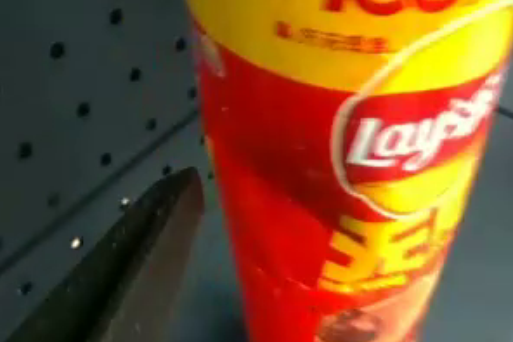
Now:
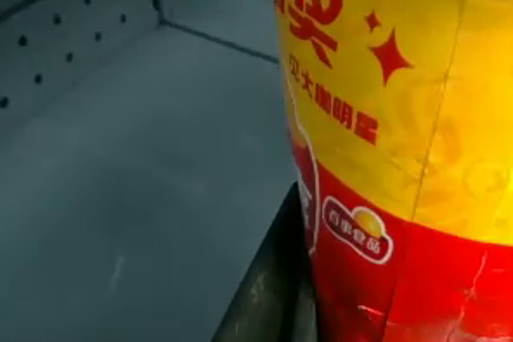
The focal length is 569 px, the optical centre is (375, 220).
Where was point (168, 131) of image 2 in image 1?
hidden
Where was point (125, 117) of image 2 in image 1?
hidden
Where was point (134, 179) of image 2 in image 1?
hidden
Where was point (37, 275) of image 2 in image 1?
hidden
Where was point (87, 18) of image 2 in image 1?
hidden
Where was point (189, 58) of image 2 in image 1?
hidden
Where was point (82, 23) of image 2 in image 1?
hidden
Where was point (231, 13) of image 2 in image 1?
hidden
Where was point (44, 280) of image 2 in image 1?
out of view
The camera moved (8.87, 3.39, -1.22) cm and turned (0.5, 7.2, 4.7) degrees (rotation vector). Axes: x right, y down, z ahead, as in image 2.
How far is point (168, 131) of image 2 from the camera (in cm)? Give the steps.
In image 1: hidden, so can't triangulate
Depth ≈ 32.4 cm
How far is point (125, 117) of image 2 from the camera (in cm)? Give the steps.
In image 1: hidden, so can't triangulate
Depth ≈ 32.7 cm
